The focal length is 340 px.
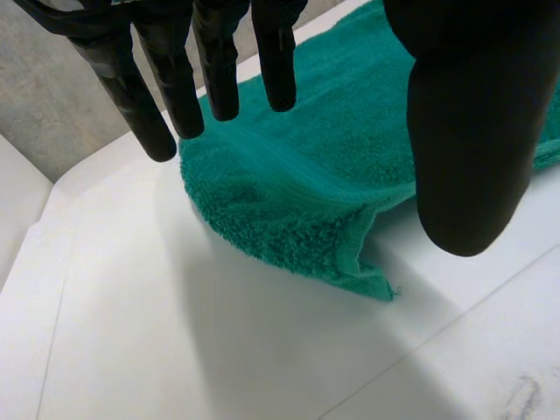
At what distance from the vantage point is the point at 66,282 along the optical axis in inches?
10.54

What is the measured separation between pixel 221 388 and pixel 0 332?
0.720 ft

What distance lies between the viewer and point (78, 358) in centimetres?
20.0

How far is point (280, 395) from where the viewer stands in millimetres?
133

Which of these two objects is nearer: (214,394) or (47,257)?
(214,394)

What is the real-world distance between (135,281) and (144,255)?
0.076ft

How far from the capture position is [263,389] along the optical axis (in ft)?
0.45

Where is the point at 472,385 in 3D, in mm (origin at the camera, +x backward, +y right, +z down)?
(-109, 61, 55)

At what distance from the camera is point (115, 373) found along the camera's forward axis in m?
0.18

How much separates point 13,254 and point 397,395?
0.40 metres

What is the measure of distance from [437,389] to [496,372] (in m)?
0.02

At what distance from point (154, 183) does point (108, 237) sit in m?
0.07

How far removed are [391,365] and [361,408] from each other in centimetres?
1.8

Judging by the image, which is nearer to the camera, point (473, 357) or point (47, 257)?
point (473, 357)

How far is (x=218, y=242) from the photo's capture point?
221mm

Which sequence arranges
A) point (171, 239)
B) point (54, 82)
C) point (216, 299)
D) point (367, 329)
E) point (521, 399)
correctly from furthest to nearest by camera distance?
1. point (54, 82)
2. point (171, 239)
3. point (216, 299)
4. point (367, 329)
5. point (521, 399)

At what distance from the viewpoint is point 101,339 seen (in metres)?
0.20

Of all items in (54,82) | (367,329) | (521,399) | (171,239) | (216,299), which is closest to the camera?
(521,399)

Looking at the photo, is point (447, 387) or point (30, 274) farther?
point (30, 274)

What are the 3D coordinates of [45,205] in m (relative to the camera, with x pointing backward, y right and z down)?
(-0.470, -0.325, -0.011)

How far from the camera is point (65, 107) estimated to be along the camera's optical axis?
506mm

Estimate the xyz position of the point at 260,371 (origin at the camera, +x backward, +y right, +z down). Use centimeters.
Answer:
(-14.4, -0.9, 6.7)

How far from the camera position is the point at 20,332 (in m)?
0.25
